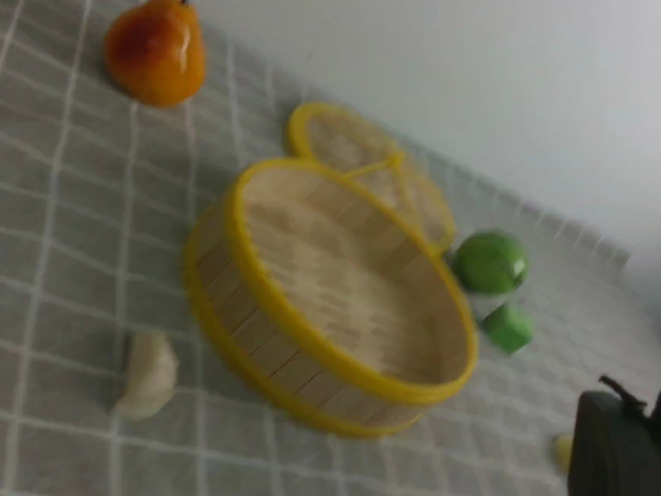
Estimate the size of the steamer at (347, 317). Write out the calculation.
Physical size ≈ 20.9 cm
Opposite edges: (208, 208), (448, 397)
Apparent size = √((448 − 208)² + (397 − 208)²) = 305 px
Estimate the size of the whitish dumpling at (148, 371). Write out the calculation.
Physical size ≈ 5.3 cm
Opposite edges: (137, 420), (159, 331)
Apparent size = √((159 − 137)² + (420 − 331)²) = 92 px
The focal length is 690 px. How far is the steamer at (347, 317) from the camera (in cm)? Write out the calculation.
Depth = focal length × physical size / apparent size = 690 × 20.9 / 305 = 47.3 cm
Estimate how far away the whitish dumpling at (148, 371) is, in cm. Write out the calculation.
Depth = focal length × physical size / apparent size = 690 × 5.3 / 92 = 39.8 cm
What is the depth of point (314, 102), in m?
0.79
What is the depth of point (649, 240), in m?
1.10
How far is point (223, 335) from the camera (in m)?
0.44
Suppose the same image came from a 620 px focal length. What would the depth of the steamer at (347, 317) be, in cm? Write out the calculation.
Depth = focal length × physical size / apparent size = 620 × 20.9 / 305 = 42.5 cm
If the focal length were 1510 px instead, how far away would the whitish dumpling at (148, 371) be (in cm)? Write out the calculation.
Depth = focal length × physical size / apparent size = 1510 × 5.3 / 92 = 87.0 cm
